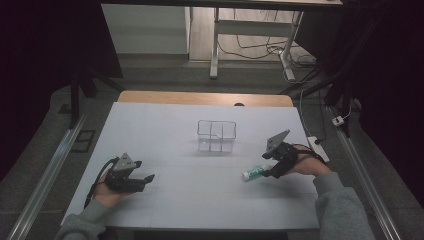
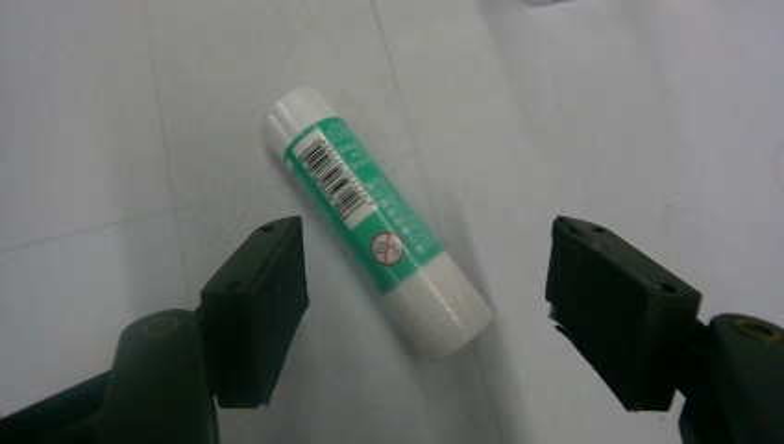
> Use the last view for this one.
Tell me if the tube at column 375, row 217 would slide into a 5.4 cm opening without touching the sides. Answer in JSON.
{"estimate": true}
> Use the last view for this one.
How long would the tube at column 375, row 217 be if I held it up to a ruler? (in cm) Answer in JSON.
{"estimate_cm": 9.6}
